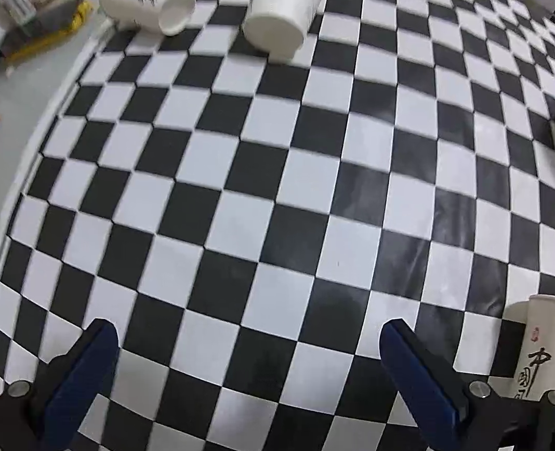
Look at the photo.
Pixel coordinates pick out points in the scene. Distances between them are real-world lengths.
1. Distance from point (449, 182) to point (331, 212)? Round it.
10 cm
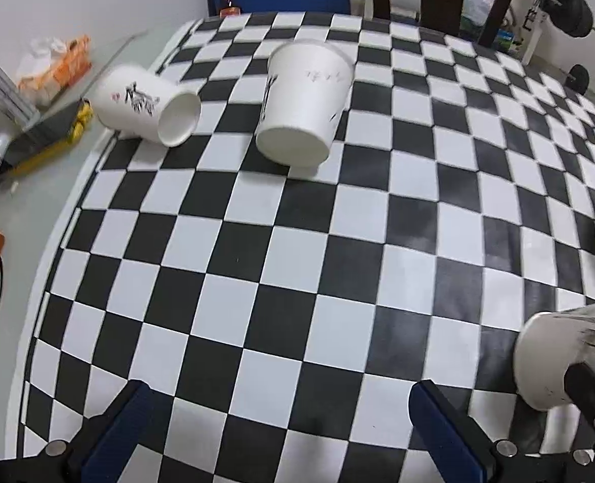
2. Distance from point (104, 454) to point (424, 109)? Round it.
32 cm
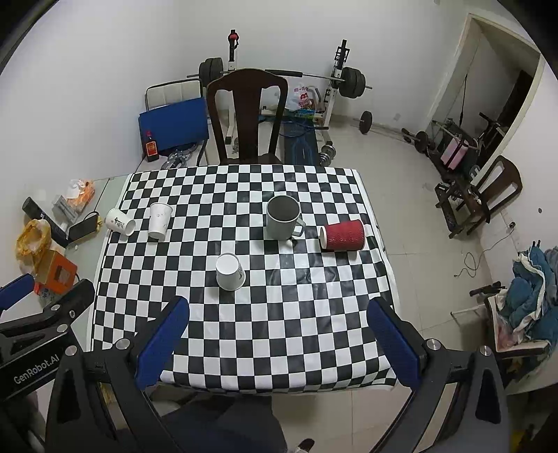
3. Distance from point (308, 77) to point (180, 197)? Round it.
199 cm
